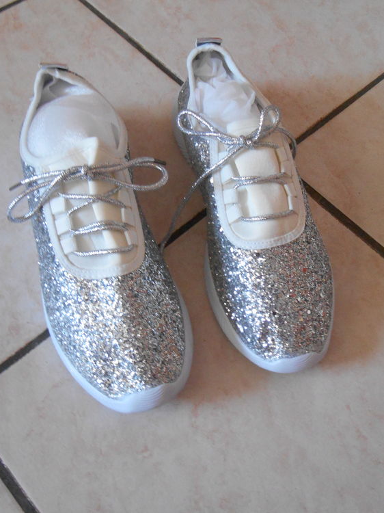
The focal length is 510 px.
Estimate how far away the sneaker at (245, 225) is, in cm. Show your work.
Edges: (218, 39), (285, 372)
Real size parallel to the image plane ~ 26.7 cm
Apparent size = sqrt((285 - 218)**2 + (372 - 39)**2) = 340 px
Depth = focal length * real size / apparent size = 510 * 26.7 / 340 = 40.0 cm
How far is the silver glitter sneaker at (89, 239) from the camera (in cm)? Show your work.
Edges: (65, 66), (119, 411)
Real size parallel to the image plane ~ 26.0 cm
Apparent size = sqrt((119 - 65)**2 + (411 - 66)**2) = 349 px
Depth = focal length * real size / apparent size = 510 * 26.0 / 349 = 38.0 cm
